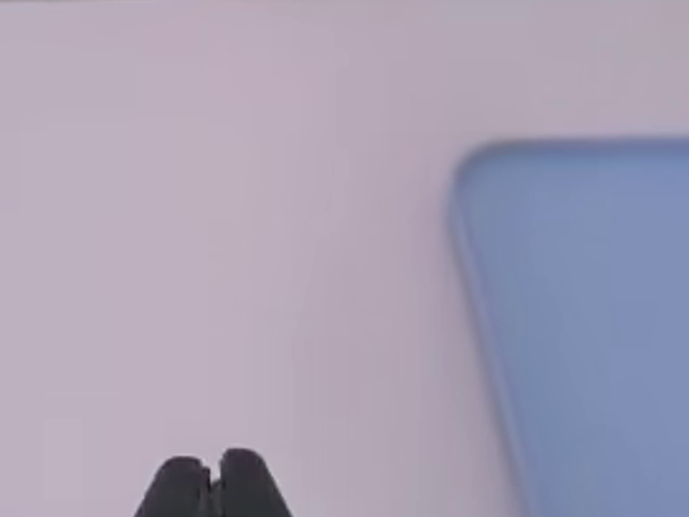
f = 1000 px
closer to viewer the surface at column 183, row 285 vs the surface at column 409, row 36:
The surface at column 183, row 285.
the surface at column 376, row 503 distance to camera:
352 millimetres.
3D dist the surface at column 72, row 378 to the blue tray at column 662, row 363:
222 millimetres.
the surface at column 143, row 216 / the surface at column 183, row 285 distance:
43 millimetres.
